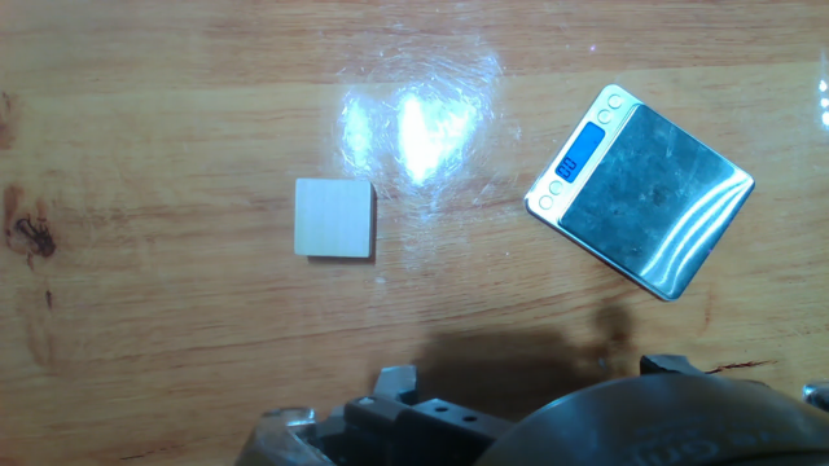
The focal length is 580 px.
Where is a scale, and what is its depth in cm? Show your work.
Position in the image: (637, 192)
Edges: (567, 144), (714, 244)
Span in pixels = √((714 - 567)² + (244 - 144)²) = 178 px
Real span ≈ 12.4 cm
Distance from the camera = focal length × real span / span in pixels = 580 × 12.4 / 178 = 40.4 cm
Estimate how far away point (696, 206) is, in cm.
41.0
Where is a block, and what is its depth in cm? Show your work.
Position in the image: (334, 201)
Edges: (333, 257), (336, 180)
Span in pixels = √((336 - 333)² + (257 - 180)²) = 77 px
Real span ≈ 4.9 cm
Distance from the camera = focal length × real span / span in pixels = 580 × 4.9 / 77 = 36.9 cm
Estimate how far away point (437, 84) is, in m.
0.423
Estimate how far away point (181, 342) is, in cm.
42.9
